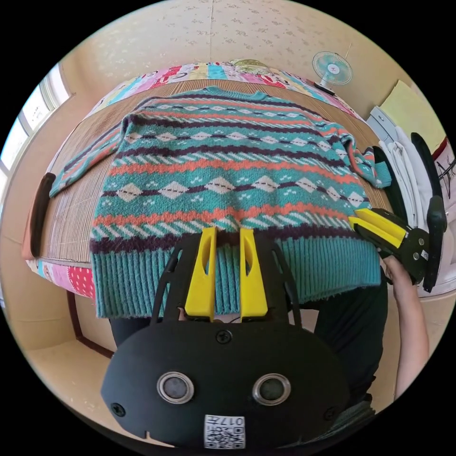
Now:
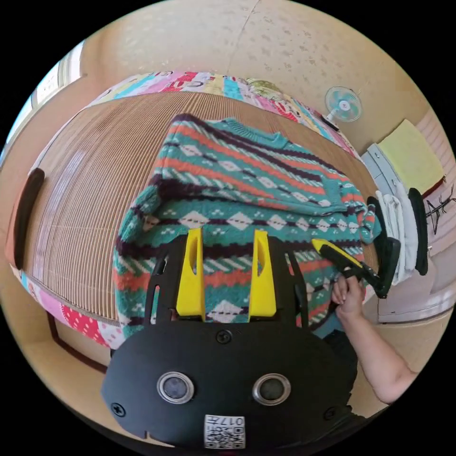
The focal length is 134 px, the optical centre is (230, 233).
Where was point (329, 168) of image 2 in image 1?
[313, 114]
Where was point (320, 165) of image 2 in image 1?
[302, 110]
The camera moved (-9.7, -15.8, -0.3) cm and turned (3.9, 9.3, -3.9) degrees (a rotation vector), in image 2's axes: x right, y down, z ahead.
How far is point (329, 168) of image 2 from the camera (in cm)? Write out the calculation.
Match in image 1: (313, 114)
Lens distortion: too large to triangulate
Estimated depth ≈ 42.5 cm
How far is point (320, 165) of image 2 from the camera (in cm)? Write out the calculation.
Match in image 1: (302, 110)
Lens distortion: too large to triangulate
Estimated depth ≈ 40.4 cm
